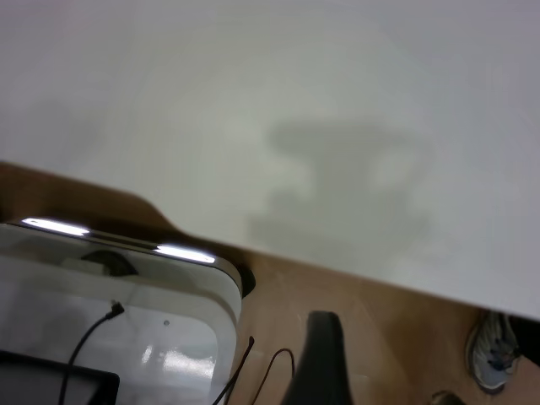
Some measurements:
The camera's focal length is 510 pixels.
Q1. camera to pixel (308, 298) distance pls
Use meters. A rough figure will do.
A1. About 1.34 meters.

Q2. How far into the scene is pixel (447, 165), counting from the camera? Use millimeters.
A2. It's 463 millimeters away.

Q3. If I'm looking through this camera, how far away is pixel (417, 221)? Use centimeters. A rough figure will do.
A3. The depth is 47 centimeters.

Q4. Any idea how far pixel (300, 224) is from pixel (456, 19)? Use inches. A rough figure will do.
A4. My estimate is 9 inches.

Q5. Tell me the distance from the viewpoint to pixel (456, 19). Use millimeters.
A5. Somewhere near 446 millimeters.

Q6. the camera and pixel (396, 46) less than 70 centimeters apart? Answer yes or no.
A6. Yes

